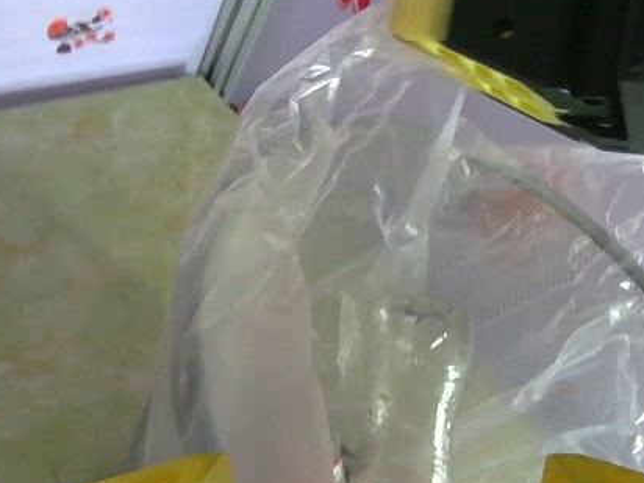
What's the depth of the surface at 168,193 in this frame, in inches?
23.0 inches
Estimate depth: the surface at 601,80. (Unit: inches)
5.7 inches
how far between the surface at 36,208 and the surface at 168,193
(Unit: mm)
114 millimetres
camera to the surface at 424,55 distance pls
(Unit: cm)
18.5 centimetres
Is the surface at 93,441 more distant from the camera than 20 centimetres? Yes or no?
yes
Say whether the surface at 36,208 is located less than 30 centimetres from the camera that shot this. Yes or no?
no
